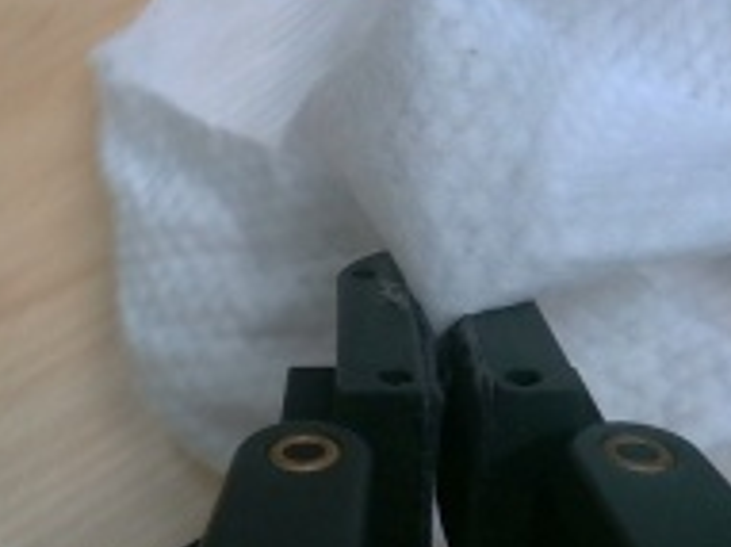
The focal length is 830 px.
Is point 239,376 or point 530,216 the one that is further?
point 239,376

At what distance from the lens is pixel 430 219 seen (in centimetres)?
9.2

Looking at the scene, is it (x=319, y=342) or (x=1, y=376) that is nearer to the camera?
(x=319, y=342)

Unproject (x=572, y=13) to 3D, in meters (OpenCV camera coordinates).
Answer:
(0.024, -0.030, 0.099)

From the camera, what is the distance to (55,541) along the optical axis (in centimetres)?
12.7

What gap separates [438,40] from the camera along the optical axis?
0.094 metres

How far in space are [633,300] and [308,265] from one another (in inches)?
1.64

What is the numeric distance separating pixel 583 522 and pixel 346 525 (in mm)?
19

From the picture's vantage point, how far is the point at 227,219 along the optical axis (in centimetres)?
12.2

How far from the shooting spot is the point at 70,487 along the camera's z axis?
0.131m

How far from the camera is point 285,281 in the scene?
0.374 ft

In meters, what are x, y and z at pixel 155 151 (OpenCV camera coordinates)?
(-0.035, -0.020, 0.139)

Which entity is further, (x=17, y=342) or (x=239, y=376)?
(x=17, y=342)

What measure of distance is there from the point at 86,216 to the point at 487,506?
0.107 meters

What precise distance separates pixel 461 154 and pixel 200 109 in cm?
5.8

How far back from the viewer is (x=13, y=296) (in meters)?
0.146

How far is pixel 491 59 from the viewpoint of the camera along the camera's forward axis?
0.094 meters
